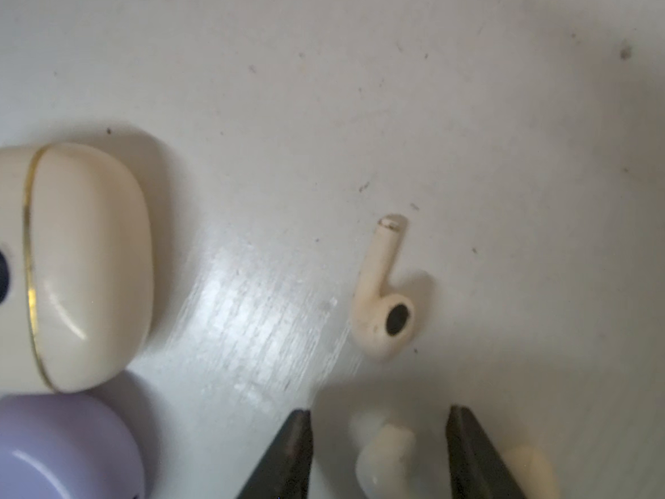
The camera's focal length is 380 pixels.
(1) Aligning with the loose white earbud at [390, 473]. Lateral correction? Vertical correction? Answer in cm. Digits only. Use signs: + is right and up.
Solution: 0.4, -1.2
(2) Aligning with the shut cream case at [40, 266]. Lateral correction? Vertical correction? Answer in cm. Digits only. Count right and up as positive.
Solution: -7.0, 4.2
(3) Along the tool's pointing axis, how far past the tip is the shut cream case at [40, 266]? Answer in cm. Digits only.
Solution: 0.6
